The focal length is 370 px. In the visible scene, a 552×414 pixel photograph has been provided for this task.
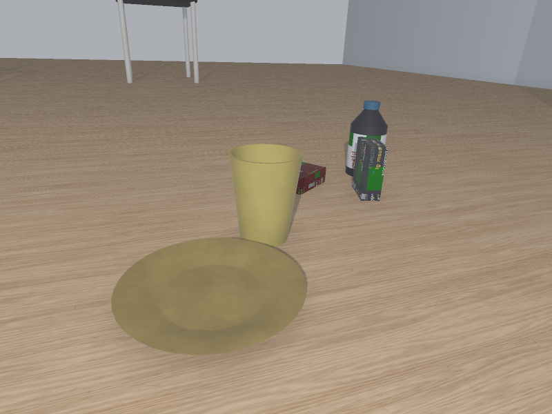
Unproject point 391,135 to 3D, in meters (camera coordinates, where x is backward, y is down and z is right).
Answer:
(-1.064, -0.206, 0.333)

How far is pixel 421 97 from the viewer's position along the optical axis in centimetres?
192.9

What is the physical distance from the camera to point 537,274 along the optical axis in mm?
419

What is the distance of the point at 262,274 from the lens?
39.0 centimetres

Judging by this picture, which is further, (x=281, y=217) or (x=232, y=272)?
(x=281, y=217)

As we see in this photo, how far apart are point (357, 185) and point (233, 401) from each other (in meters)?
0.44

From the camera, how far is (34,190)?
23.60 inches

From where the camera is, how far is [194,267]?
40.2 cm

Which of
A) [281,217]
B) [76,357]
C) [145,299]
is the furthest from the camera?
[281,217]

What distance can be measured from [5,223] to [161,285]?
0.28m

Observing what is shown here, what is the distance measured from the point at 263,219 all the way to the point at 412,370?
0.22 meters

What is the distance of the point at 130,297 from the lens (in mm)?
339

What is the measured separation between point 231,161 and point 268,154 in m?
0.07

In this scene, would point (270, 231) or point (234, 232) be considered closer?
point (270, 231)

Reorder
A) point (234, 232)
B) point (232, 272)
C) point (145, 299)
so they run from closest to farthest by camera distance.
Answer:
1. point (145, 299)
2. point (232, 272)
3. point (234, 232)

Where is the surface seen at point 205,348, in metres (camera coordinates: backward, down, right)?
(-0.281, 0.108, -0.053)

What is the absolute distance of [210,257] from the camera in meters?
0.41

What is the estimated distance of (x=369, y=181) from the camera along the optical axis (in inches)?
23.25

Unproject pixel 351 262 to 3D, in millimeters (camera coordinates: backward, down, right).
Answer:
(-430, 65, 88)

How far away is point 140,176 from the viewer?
2.209 ft

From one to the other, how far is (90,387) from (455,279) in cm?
36.2

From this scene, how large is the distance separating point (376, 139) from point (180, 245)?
373 millimetres

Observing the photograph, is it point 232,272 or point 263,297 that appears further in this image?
point 232,272
